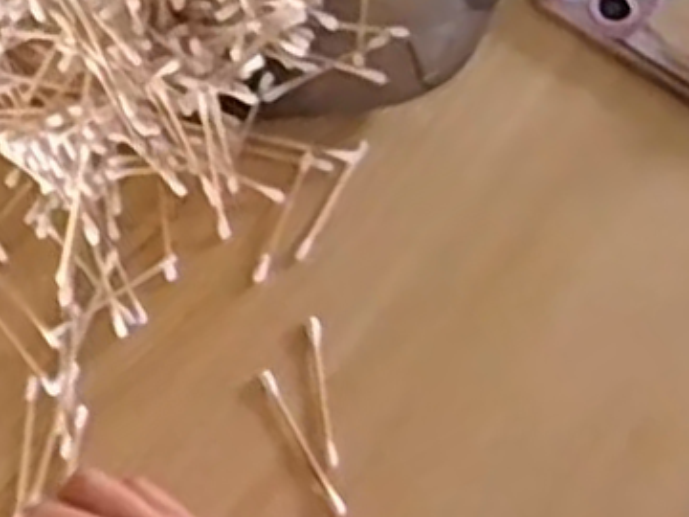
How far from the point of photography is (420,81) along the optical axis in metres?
0.663

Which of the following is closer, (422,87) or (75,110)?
(75,110)

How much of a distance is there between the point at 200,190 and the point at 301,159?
0.054 m

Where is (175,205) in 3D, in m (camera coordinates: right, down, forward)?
(-0.081, -0.025, 0.623)

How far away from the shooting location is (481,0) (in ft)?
2.001

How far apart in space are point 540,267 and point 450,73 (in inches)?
4.14

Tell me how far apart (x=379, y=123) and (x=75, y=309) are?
0.180 meters

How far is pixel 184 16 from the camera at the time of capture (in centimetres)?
60.8

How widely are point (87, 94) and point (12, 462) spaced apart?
170 millimetres

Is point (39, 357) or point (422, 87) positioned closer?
point (39, 357)

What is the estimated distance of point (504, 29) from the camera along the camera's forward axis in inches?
27.45

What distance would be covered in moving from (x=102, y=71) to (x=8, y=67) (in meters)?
0.049

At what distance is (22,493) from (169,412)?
76 mm

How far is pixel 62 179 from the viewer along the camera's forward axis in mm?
593

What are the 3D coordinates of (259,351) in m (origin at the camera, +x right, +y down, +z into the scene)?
(-0.040, 0.043, 0.605)

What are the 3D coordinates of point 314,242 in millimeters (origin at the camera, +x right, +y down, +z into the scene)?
(-15, -8, 635)

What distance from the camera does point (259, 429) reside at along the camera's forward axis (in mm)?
591

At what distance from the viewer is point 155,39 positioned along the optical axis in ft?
1.951

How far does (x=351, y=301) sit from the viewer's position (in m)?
0.627

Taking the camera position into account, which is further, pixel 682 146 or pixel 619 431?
pixel 682 146

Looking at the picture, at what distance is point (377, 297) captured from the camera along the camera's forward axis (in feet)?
2.074
